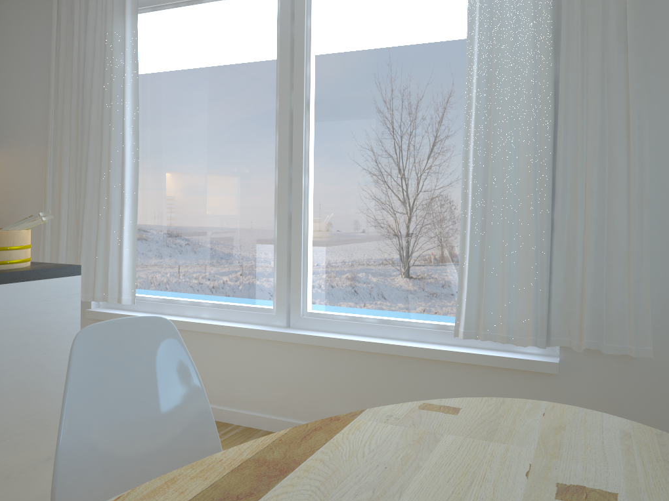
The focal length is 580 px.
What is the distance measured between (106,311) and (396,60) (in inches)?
88.9

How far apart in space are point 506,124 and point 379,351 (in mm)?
1206

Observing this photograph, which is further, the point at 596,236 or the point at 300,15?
the point at 300,15

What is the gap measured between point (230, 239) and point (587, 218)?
1886mm

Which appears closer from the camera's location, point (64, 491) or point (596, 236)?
point (64, 491)

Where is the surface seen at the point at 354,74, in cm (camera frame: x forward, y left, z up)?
(295, -11, 91)

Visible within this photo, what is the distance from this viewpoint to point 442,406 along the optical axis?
4.45 feet

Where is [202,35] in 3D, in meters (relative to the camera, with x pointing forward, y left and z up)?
(3.32, 0.77, 1.26)

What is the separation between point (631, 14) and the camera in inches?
89.4

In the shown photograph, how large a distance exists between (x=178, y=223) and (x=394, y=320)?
56.7 inches

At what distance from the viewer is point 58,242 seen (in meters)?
3.59

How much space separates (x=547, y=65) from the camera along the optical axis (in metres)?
2.39

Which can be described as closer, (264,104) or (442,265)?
(442,265)

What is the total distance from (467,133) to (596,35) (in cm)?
65

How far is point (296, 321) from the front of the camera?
313cm

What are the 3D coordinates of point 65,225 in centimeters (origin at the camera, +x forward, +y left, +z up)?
(359, 166, 16)

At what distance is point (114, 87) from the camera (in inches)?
133

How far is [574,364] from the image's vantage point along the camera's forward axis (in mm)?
2512

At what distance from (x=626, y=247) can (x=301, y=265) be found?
155 centimetres

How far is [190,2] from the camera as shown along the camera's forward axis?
3328mm

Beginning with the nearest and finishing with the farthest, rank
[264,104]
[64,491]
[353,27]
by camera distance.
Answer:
1. [64,491]
2. [353,27]
3. [264,104]

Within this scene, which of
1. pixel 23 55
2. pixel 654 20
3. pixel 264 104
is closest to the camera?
pixel 654 20

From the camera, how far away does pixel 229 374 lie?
128 inches
